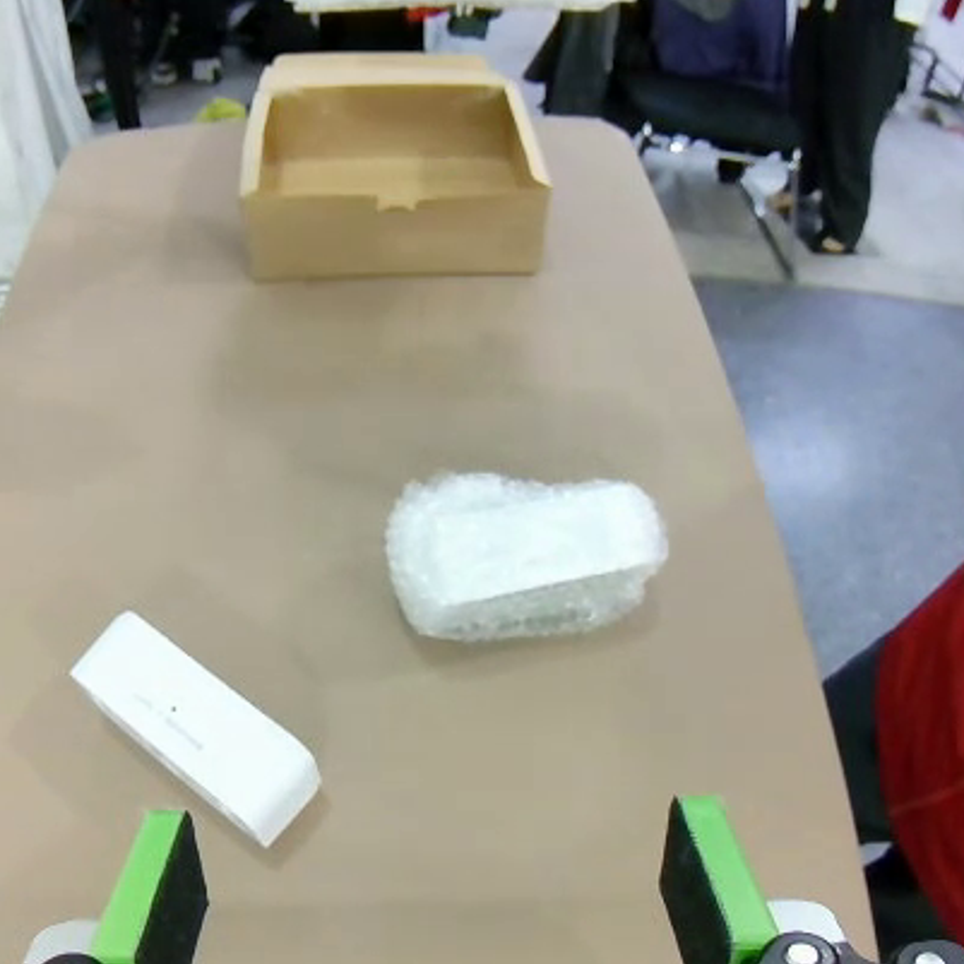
The breadth of the bare white block clock near (x=195, y=727) is about 5.2 cm.
Of the open cardboard box near (x=393, y=167) and the bare white block clock near (x=195, y=727), the one farther from the camera is the open cardboard box.
The estimate for the length of the bare white block clock near (x=195, y=727) is 13.9 cm.
